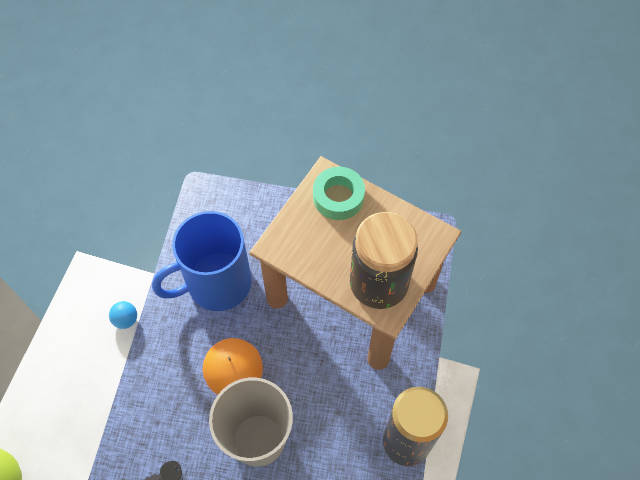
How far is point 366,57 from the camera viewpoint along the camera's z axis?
1.982 metres

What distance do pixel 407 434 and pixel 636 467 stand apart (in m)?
1.014

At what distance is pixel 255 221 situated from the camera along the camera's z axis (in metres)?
0.961

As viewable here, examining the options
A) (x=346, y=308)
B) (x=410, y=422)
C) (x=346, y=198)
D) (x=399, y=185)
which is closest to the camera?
(x=410, y=422)

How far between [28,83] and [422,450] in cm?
159.1

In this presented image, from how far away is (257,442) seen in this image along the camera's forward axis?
32.81 inches

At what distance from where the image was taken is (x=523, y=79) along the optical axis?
194.9cm

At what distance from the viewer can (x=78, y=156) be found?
1.847m

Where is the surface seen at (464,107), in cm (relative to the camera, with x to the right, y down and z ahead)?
(36.4, -33.4, 191.0)

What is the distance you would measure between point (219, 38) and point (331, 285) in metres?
1.395

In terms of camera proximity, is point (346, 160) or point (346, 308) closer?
point (346, 308)

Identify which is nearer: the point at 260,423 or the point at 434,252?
the point at 434,252

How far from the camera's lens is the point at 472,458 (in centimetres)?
152.5

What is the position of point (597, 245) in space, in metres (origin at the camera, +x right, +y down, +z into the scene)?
(0.636, 0.013, 1.737)

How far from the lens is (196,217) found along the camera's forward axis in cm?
84.5

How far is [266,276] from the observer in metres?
0.827

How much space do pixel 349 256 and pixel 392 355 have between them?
159mm
